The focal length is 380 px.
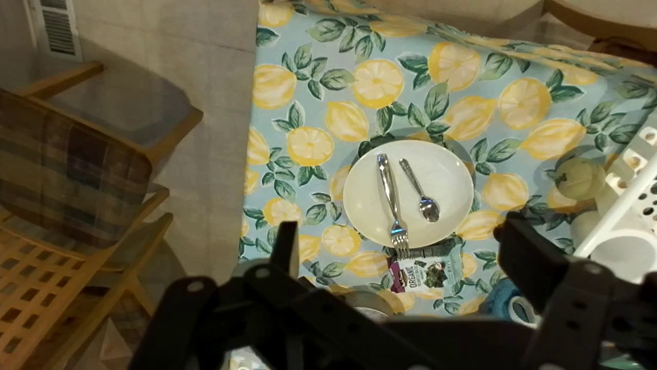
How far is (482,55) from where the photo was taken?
0.542m

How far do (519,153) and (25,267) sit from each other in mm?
1267

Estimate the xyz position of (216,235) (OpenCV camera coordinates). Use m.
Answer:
(-0.522, 0.214, 1.717)

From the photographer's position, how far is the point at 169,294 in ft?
0.341

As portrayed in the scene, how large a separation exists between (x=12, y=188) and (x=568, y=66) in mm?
1367

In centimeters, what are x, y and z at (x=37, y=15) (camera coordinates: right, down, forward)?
(-98.9, -58.3, 127.0)

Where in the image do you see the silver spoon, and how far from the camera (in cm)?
[415, 180], 64.6 cm

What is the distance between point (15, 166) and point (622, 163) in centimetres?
138.0

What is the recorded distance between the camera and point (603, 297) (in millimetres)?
95

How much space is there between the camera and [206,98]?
1.374 m

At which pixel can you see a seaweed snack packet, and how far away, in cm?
[423, 273], 71.0 cm

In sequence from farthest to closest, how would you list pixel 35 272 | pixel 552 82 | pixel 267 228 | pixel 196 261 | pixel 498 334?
pixel 196 261, pixel 35 272, pixel 267 228, pixel 552 82, pixel 498 334

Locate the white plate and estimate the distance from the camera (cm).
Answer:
(359,205), 67.5 cm

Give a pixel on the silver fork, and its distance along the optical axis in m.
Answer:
(388, 187), 0.655 m

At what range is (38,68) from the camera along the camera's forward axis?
1.372m

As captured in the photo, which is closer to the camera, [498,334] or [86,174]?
[498,334]

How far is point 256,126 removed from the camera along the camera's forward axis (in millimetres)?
627

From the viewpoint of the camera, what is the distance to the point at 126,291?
4.440ft

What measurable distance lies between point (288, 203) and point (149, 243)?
1.077m

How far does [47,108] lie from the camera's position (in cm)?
94.0

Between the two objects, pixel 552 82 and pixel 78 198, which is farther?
pixel 78 198
